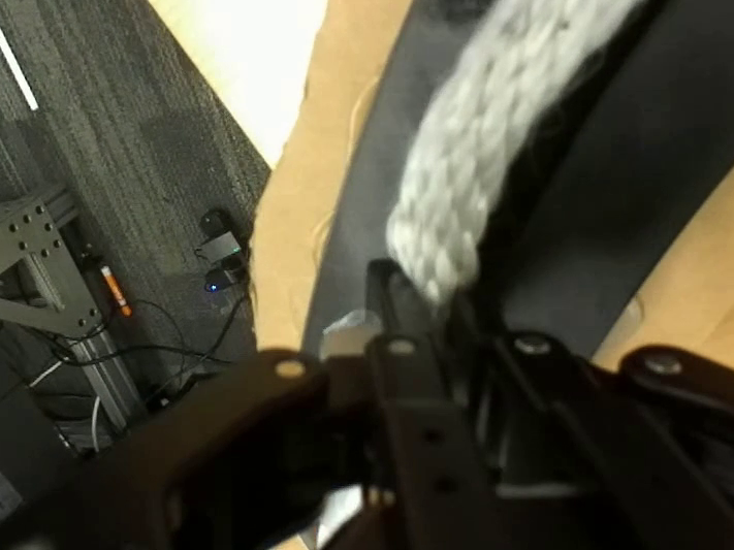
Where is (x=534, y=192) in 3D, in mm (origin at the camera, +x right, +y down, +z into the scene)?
(33, -17, 156)

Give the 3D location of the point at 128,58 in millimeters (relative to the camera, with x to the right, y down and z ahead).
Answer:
(-399, -362, 1230)

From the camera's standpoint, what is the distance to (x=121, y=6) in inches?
46.74

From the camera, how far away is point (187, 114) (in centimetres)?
125.2

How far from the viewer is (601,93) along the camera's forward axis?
147 mm

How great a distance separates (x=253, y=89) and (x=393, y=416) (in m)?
0.156

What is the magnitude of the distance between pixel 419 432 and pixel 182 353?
1.500 metres

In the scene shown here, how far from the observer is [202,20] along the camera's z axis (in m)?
0.228

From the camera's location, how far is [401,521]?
0.283 feet

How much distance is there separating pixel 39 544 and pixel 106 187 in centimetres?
139.4

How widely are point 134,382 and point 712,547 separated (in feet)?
5.428

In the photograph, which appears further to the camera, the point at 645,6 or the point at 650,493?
the point at 645,6

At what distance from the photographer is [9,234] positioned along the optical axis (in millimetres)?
1354

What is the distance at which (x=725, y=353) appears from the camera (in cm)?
22.8

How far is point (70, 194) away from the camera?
4.660 ft

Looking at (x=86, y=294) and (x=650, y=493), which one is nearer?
(x=650, y=493)

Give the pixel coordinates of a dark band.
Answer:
(544, 156)

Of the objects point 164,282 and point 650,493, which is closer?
point 650,493
